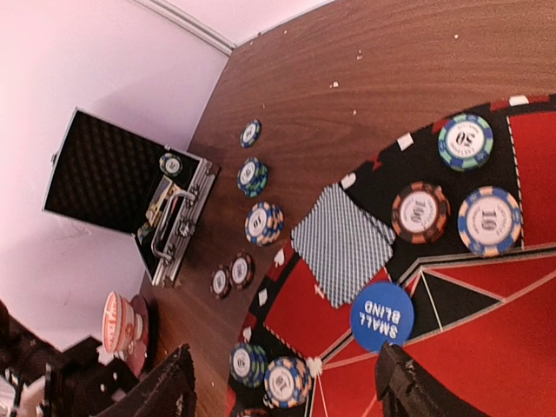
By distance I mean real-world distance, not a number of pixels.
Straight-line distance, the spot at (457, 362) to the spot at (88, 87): 68 cm.
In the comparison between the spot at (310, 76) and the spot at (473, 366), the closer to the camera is the spot at (473, 366).
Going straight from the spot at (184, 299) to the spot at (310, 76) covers 34 cm.
